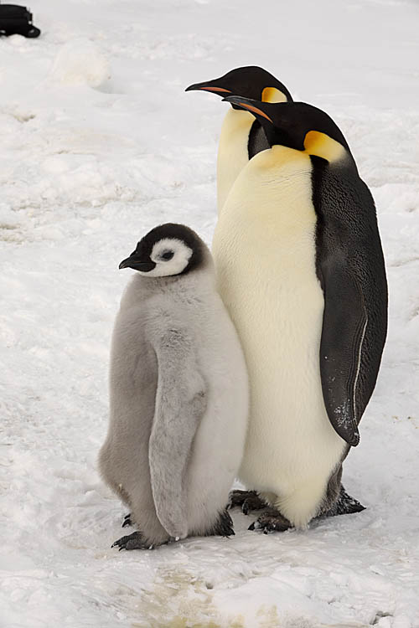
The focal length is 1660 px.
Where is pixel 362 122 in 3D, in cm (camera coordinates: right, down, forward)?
(119, -149, 1284)

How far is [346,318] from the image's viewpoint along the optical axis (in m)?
4.44

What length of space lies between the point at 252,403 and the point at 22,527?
74 centimetres

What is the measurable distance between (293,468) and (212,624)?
4.24 ft

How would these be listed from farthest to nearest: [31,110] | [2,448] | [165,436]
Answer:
[31,110], [2,448], [165,436]

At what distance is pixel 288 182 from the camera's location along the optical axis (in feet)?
14.7

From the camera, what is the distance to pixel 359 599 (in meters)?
3.79

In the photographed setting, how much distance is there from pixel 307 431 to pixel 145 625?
1382 mm

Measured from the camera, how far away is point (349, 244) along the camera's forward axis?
176 inches

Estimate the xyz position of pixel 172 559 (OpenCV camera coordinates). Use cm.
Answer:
(-9, 62, 421)

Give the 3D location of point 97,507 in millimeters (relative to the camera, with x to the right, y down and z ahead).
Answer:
(-333, 578, 4934)

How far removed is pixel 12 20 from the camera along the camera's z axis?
1614 cm

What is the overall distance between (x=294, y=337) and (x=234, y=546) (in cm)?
60

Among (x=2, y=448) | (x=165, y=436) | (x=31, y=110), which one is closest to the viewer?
(x=165, y=436)

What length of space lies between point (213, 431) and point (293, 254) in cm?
54

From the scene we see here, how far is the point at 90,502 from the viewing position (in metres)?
5.00

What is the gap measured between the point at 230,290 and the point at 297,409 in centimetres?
39

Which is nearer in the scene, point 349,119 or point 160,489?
point 160,489

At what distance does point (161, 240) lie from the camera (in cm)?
426

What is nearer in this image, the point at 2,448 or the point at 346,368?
the point at 346,368

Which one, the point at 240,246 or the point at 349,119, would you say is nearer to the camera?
the point at 240,246

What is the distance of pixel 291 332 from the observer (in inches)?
179

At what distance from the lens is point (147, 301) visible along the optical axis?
4.36m
